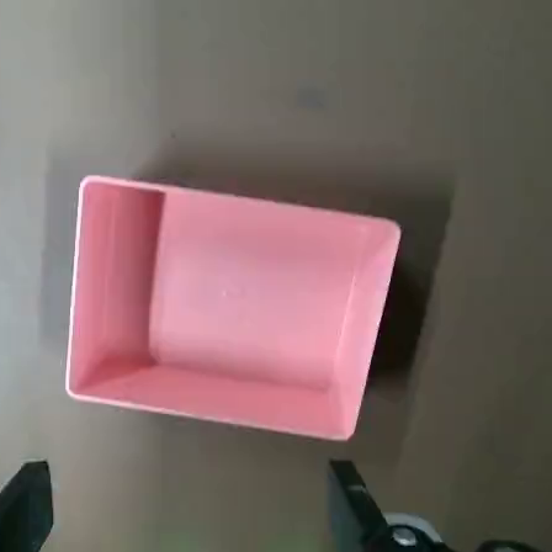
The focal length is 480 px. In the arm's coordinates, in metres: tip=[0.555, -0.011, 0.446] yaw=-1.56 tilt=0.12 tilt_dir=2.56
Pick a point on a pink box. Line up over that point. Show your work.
Pink box: at (227, 308)
Spot straight below the gripper: (237, 267)
Error right in the image ≈ -0.013 m
Error up in the image ≈ -0.052 m
Image right, in the arm's axes = (cos(yaw), sin(yaw)) = (cos(-1.56), sin(-1.56)) = (0.011, -1.000)
Image up, in the arm's axes = (-sin(yaw), cos(yaw)) = (1.000, 0.011)
Move = error right × image right + error up × image up = -0.013 × (0.011, -1.000) + (-0.052) × (1.000, 0.011) = (-0.052, 0.012) m
Target = tip + move = (0.555, -0.011) + (-0.052, 0.012) = (0.503, 0.001) m
Length of the move = √((-0.052)² + 0.012²) = 0.053 m
Lined up before the move (within 0.02 m)? 0.053 ≥ 0.02, so no
